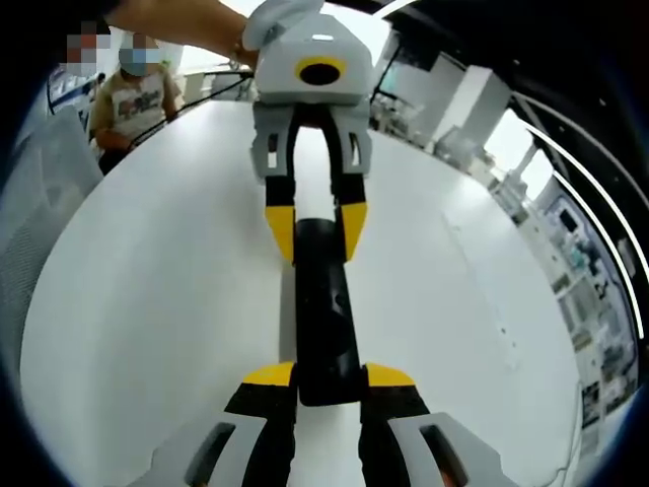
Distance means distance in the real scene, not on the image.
Estimate the distance that separates the point at 195,139 and the point at 213,213.
distance from the point at 195,139 to the point at 213,213 is roughly 0.221 meters
Say the depth of the point at 195,139.
The point at 195,139 is at a depth of 0.281 meters.
I want to know how far the point at 465,418 is from the point at 336,225.
The distance separating the point at 465,418 and the point at 336,225 is roughly 0.222 meters.
Is the distance from the camera to the point at 348,107 greater than the distance to the point at 436,377?
no
Compute the depth of the point at 461,296 in camera coordinates.
The distance from the camera to the point at 461,296 is 0.229 meters.
Checking: how far is the point at 465,418 from my camera right now?
Seen from the camera, the point at 465,418 lies at a depth of 0.130 meters.
When you look at this photo, can you tell me which of the two, the point at 213,213 or the point at 336,225, is positioned farther away from the camera that took it?
As for the point at 213,213 and the point at 336,225, the farther away is the point at 213,213.
What's the distance between the point at 436,377 and the point at 461,296?
A string stretched from the point at 436,377 to the point at 461,296 would measure 0.120 meters.
